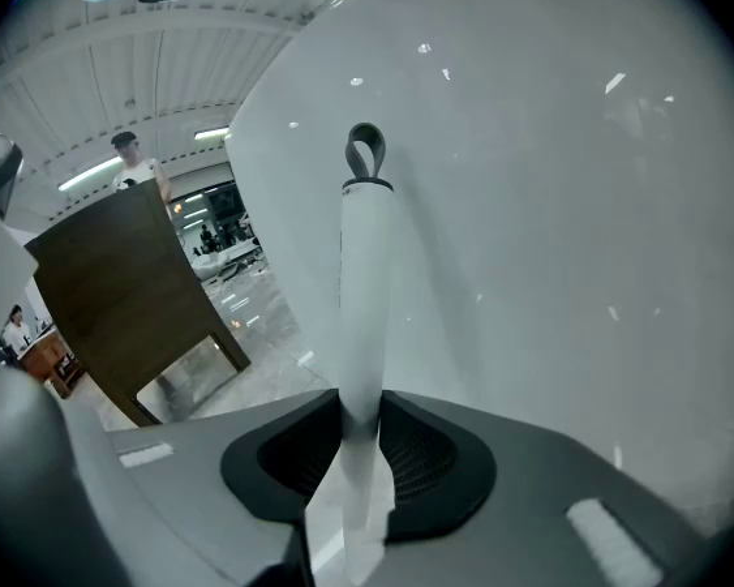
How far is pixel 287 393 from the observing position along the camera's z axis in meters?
0.521

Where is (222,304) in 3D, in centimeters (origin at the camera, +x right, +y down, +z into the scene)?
(-127.8, 10.3, 149.9)

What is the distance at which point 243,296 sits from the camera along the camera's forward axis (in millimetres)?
1495

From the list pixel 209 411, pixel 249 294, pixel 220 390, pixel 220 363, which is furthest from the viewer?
pixel 249 294

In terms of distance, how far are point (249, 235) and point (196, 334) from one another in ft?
16.571

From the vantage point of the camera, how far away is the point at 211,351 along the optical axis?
0.825 metres

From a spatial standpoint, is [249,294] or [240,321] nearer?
[240,321]

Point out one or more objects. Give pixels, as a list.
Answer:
- bathtub (570, 214)
- brown wooden panel (128, 291)

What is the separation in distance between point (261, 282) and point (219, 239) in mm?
3608

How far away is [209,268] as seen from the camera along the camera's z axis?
3170mm

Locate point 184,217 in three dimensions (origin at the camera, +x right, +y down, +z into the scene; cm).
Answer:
(-394.2, -164.2, 313.9)

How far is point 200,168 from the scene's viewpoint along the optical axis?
124.44 inches

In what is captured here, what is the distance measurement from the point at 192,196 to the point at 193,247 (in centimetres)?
119.0

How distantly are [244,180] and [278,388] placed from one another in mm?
577

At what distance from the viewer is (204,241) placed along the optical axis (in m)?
3.585

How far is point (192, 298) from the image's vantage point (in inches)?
19.58

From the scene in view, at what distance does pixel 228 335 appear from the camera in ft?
1.992

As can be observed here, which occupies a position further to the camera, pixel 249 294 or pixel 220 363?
pixel 249 294
